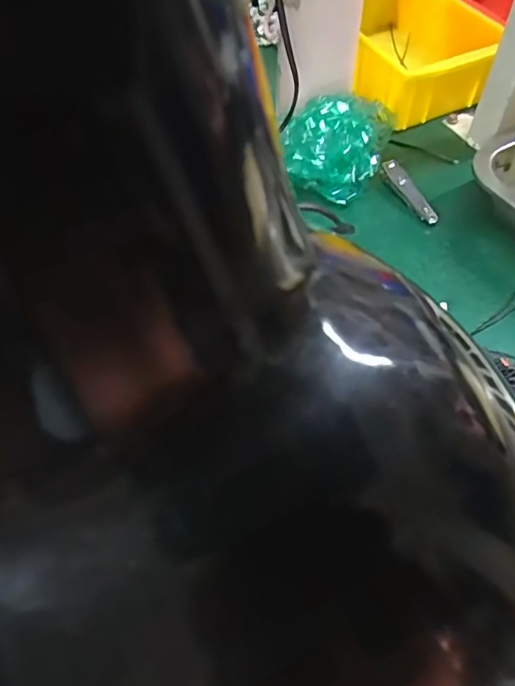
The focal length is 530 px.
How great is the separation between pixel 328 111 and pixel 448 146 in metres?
0.168

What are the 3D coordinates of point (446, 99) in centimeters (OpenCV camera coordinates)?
(19.6, -25.3, 55.4)

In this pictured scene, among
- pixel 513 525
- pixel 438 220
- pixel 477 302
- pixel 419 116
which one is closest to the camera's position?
pixel 513 525

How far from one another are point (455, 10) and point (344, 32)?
7.04 inches

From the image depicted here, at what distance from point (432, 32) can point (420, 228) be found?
0.270 metres

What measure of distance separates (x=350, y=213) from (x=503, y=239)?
4.97 inches

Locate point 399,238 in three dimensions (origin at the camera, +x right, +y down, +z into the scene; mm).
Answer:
(119, -88, 448)

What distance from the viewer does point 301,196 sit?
0.466 m

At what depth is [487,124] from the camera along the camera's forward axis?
1.568 feet

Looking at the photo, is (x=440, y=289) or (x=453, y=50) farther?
(x=453, y=50)

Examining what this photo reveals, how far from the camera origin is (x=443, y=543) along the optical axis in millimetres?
79

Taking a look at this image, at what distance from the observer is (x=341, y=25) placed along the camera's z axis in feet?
1.416

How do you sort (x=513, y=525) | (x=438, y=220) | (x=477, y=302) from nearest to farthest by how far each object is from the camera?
(x=513, y=525)
(x=477, y=302)
(x=438, y=220)

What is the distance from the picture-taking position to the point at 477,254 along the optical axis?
43.0 cm

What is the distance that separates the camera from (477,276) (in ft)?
1.371

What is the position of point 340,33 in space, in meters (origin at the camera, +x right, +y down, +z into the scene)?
(0.068, -0.253, 0.436)

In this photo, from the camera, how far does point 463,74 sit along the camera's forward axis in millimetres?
524

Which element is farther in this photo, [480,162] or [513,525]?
[480,162]

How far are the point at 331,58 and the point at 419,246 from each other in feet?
0.574

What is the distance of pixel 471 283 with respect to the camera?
1.360ft

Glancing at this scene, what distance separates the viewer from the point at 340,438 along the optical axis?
61 mm

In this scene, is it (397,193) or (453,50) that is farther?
(453,50)
